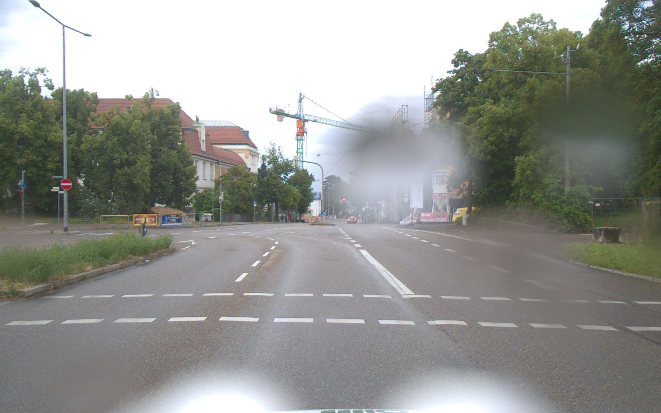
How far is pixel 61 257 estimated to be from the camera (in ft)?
39.2

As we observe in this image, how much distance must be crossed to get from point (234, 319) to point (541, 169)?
30788 millimetres

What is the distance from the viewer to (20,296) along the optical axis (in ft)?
31.0

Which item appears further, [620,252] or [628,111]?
[628,111]

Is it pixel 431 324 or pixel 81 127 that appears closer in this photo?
pixel 431 324

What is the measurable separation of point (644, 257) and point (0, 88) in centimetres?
5990

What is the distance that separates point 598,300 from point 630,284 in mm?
2985

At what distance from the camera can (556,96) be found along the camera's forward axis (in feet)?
123

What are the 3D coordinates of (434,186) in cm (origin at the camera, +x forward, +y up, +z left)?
(7138, 209, -1270)

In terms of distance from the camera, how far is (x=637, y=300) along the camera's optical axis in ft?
32.2

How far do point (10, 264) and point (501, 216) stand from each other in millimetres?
36558

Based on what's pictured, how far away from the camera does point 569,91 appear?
34.3m

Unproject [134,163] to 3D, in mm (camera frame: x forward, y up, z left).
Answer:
(51004, 3473, 18469)

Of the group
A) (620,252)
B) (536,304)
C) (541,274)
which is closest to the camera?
(536,304)

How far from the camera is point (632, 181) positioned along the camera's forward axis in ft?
67.0

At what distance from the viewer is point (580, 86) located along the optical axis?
37230 millimetres

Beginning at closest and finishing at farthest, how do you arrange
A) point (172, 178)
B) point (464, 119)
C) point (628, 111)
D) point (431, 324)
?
1. point (431, 324)
2. point (628, 111)
3. point (464, 119)
4. point (172, 178)

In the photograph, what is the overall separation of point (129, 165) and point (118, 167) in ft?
5.20

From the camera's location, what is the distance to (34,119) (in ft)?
161

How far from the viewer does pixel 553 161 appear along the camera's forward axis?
34.5 metres

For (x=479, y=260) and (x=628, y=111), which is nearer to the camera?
(x=479, y=260)

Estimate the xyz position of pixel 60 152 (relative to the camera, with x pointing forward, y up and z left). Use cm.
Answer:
(4988, 434, 2476)

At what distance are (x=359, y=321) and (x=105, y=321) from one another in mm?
3392
